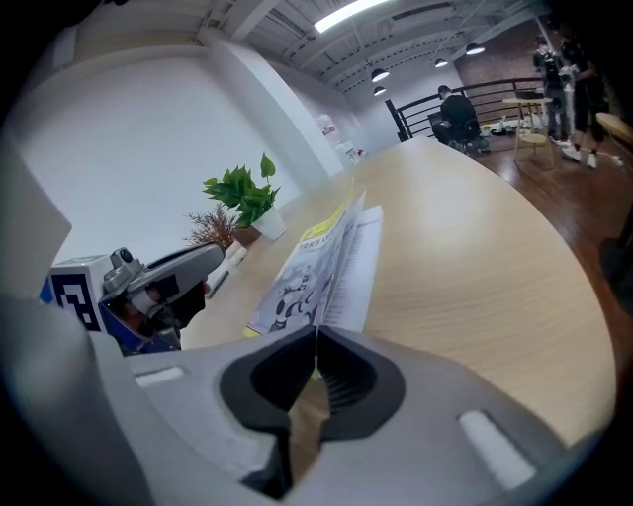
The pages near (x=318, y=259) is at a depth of 235 millimeters.
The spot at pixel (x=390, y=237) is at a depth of 197 millimeters.
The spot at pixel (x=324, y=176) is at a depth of 1325 millimeters.
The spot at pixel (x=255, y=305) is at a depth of 276 millimeters.
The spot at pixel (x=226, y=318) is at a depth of 315 millimeters.
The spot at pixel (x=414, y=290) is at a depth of 127 millimeters.
